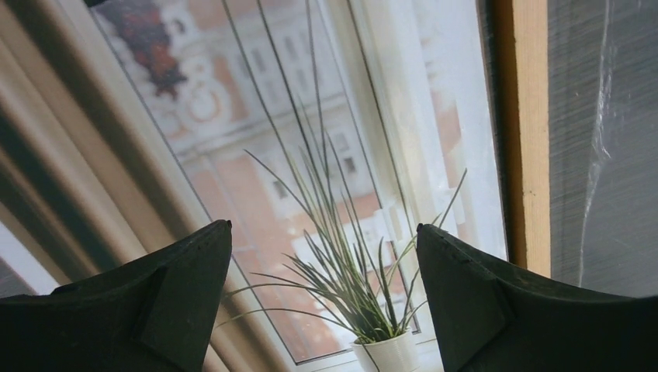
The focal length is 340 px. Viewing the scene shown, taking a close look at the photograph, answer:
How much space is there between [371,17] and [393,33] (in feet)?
0.04

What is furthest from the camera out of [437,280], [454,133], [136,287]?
[454,133]

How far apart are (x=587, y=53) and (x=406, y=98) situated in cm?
9.6

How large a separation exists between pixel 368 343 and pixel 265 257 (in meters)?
0.11

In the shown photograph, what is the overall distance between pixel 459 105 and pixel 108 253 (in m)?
0.23

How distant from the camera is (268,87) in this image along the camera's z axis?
168 millimetres

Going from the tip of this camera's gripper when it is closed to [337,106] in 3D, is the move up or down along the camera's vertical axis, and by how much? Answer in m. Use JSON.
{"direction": "up", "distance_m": 0.060}

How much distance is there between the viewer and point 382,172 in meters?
0.19

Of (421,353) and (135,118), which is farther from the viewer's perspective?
(421,353)

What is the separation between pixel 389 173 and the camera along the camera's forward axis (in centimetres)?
19.2

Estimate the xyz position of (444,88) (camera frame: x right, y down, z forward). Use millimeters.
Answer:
(60, -51, 172)

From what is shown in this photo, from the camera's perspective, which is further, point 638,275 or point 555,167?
point 638,275

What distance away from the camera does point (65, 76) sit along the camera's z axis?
162 millimetres

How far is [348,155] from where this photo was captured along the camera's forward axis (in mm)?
186

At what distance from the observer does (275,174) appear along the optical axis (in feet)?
0.62

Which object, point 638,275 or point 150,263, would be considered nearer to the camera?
point 150,263

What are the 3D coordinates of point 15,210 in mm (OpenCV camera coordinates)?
(-182, 13, 193)

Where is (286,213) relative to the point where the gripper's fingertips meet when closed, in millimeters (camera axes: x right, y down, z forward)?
(-23, -3, 51)

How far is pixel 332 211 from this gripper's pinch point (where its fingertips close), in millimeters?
52

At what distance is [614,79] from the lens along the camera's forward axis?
0.18 meters

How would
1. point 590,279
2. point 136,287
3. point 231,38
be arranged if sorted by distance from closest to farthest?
point 136,287
point 231,38
point 590,279

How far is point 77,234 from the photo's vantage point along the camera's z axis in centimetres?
20.1

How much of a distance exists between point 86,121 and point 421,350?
27.0 centimetres

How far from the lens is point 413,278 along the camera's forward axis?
22.7cm

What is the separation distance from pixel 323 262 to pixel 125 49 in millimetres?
159

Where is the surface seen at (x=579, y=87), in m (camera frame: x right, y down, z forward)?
(0.136, -0.054, 0.180)

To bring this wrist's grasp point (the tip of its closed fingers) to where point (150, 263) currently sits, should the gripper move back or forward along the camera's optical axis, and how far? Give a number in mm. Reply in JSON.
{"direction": "back", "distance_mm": 56}
